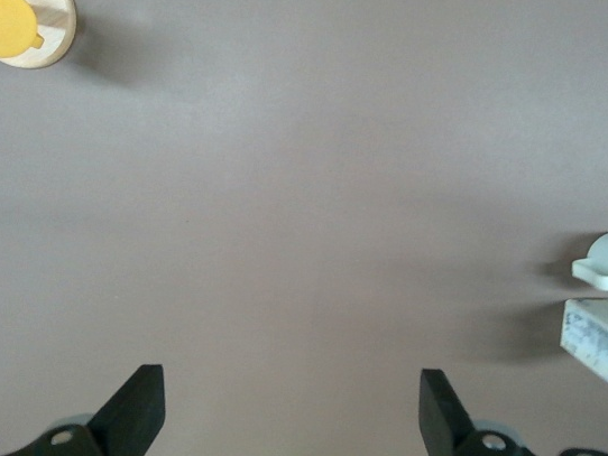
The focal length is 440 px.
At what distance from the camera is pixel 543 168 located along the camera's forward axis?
563 mm

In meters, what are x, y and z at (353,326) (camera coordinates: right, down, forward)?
(0.072, 0.141, 0.620)

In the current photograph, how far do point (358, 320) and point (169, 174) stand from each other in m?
0.330

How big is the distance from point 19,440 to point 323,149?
25.49 inches

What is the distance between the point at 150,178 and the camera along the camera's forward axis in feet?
1.940

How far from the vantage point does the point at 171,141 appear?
580 mm

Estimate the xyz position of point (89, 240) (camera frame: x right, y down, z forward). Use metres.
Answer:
(-0.298, 0.017, 0.613)

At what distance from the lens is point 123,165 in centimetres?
58.9

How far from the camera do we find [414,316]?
612 mm

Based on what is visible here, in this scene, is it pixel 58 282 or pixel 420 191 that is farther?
pixel 58 282

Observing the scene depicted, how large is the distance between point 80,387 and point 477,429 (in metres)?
0.695

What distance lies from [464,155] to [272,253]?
0.291m

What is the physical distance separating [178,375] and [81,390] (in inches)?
6.01

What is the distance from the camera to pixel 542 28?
52.9cm

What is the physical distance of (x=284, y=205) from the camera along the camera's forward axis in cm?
59.0

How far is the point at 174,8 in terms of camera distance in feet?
1.792

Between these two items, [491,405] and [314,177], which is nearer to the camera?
[314,177]

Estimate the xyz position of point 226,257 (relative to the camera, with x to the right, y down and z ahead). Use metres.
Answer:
(-0.108, 0.041, 0.608)

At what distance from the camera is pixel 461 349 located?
61.9 centimetres

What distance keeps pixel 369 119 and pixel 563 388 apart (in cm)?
48.7

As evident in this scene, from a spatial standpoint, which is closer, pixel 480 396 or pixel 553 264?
pixel 553 264
